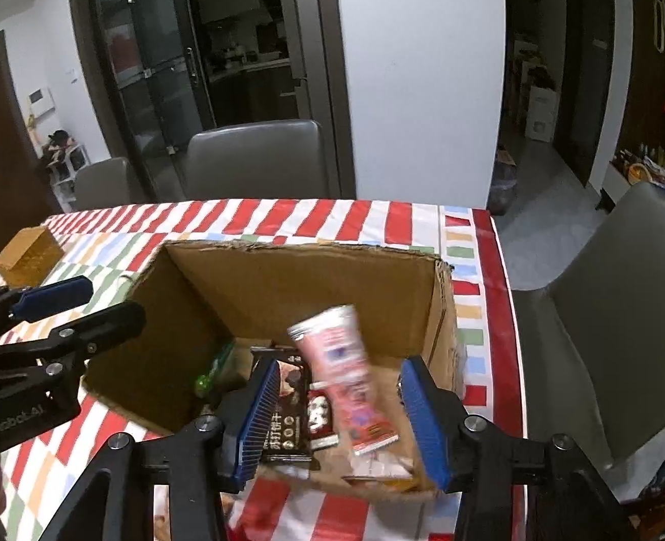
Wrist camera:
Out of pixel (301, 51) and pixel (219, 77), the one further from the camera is pixel (219, 77).
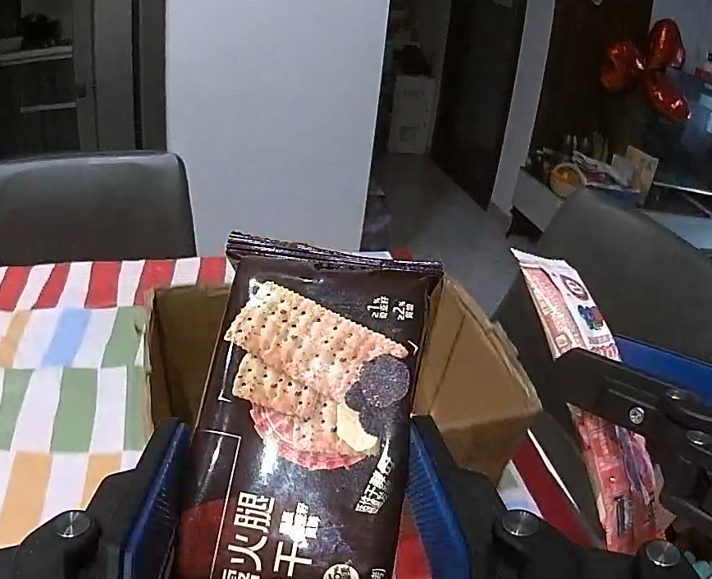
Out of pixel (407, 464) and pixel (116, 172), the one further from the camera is pixel (116, 172).
